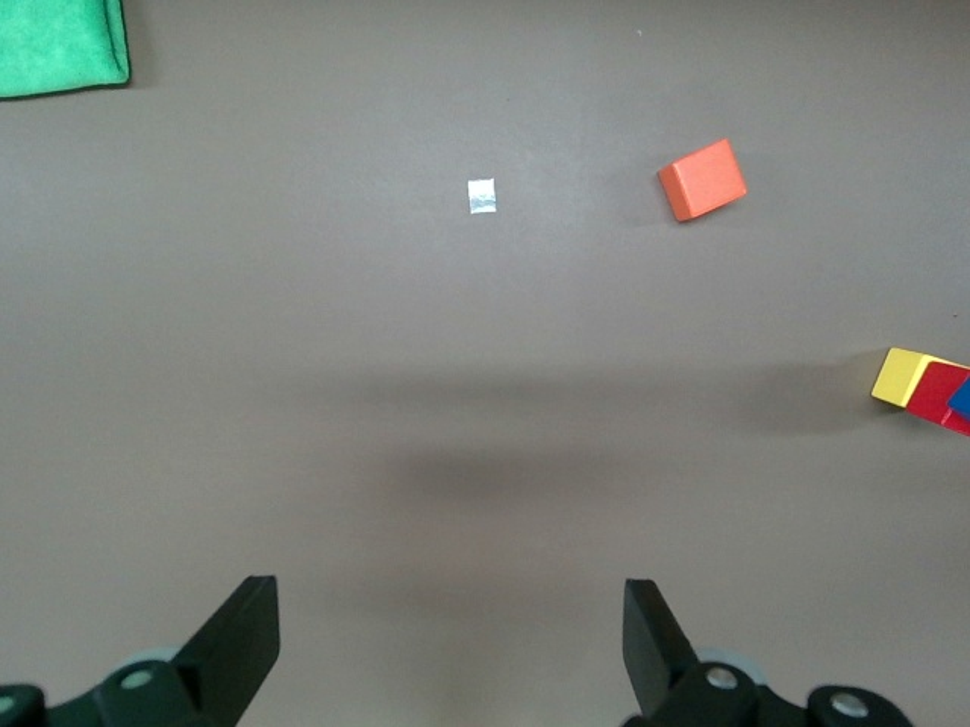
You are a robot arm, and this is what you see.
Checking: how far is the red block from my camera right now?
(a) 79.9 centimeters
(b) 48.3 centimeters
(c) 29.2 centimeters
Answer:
(b)
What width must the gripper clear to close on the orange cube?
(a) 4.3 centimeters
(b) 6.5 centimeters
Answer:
(b)
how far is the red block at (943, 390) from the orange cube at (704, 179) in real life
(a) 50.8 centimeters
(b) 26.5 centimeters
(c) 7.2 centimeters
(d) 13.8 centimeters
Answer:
(b)
